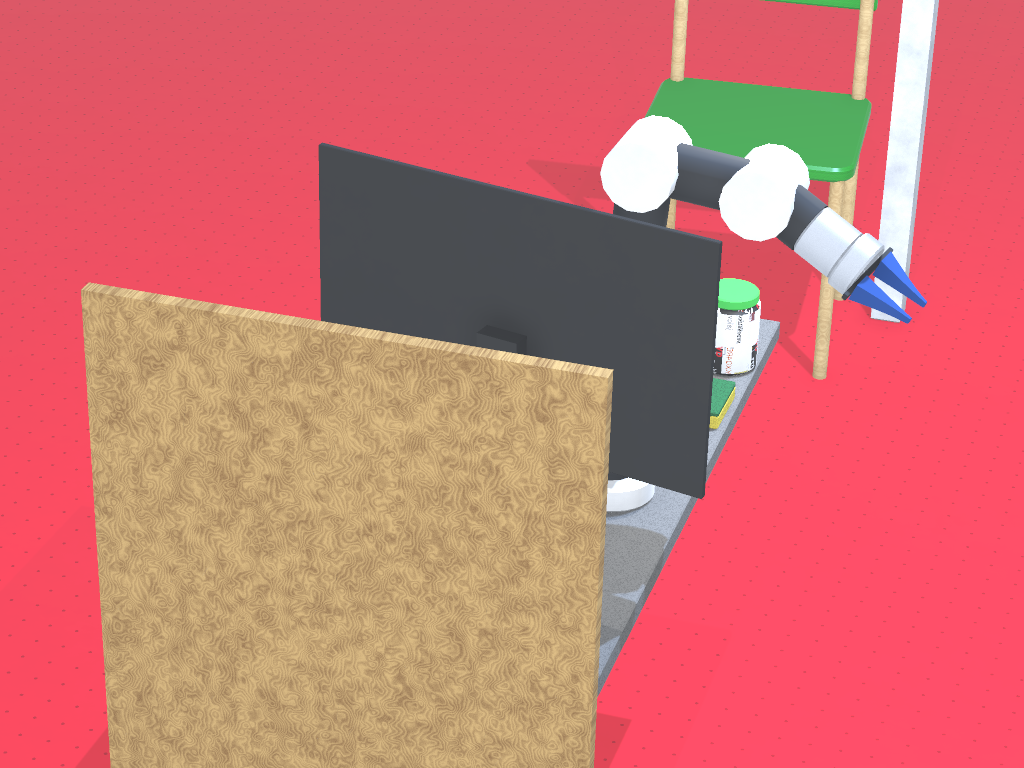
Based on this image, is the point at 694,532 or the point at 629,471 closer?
the point at 629,471

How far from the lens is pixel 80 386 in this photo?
4.899 meters

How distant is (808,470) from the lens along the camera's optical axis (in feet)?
15.329

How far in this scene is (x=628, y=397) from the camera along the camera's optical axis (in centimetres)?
292.3

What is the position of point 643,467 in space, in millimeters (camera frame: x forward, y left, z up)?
(2953, -157, -99)

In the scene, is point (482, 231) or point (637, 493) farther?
point (637, 493)

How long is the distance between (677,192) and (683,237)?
17.3 cm

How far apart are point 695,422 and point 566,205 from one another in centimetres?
29.4

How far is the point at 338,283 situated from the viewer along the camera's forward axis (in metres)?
3.076

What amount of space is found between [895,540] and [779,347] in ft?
2.537

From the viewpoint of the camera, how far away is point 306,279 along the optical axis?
17.588 ft

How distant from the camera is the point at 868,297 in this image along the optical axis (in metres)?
2.928

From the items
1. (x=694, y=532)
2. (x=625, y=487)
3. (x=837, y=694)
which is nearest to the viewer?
(x=625, y=487)

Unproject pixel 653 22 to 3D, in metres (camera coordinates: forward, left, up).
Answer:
(6.888, -0.393, 1.005)

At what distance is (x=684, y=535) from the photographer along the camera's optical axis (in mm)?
4452

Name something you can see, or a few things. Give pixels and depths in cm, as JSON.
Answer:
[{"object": "jar", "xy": [737, 327], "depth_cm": 344.9}]

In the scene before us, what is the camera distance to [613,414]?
2.944 meters

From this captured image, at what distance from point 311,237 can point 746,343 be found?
2.246m
